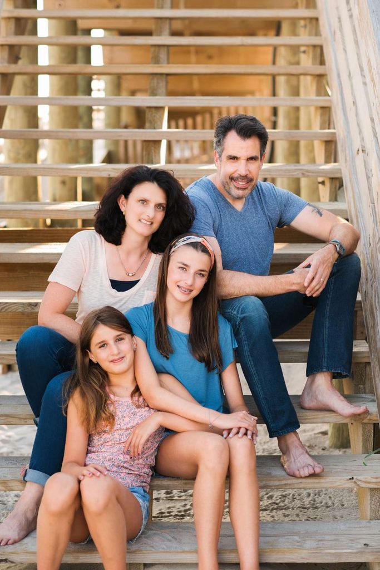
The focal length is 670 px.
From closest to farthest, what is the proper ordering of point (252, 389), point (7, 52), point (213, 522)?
1. point (213, 522)
2. point (252, 389)
3. point (7, 52)

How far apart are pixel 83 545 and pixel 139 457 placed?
0.99ft

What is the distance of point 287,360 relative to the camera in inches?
105

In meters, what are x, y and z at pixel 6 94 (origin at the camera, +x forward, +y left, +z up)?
(4.01, 1.11, 1.14)

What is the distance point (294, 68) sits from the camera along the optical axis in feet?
13.2

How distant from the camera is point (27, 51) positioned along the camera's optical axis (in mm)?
4984

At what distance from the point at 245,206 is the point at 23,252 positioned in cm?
105

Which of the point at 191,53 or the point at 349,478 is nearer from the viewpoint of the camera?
the point at 349,478

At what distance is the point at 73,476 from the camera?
182 centimetres

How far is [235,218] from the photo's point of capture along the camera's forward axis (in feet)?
8.25

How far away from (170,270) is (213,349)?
11.5 inches

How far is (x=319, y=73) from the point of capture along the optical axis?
402cm

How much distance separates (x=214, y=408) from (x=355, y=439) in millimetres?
597

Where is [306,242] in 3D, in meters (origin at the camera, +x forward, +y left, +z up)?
(3.30, -0.58, 0.21)

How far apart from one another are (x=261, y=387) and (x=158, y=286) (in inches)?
18.6

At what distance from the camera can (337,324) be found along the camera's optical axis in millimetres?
2314

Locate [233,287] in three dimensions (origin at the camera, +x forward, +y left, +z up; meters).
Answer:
(2.31, -0.15, -0.01)

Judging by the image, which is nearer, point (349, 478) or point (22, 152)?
point (349, 478)

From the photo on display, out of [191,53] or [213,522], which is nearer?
[213,522]

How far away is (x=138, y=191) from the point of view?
2312 mm

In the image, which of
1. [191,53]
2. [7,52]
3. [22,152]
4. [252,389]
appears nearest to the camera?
[252,389]

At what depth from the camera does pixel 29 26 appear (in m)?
4.85

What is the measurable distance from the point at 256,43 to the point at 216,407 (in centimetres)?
269
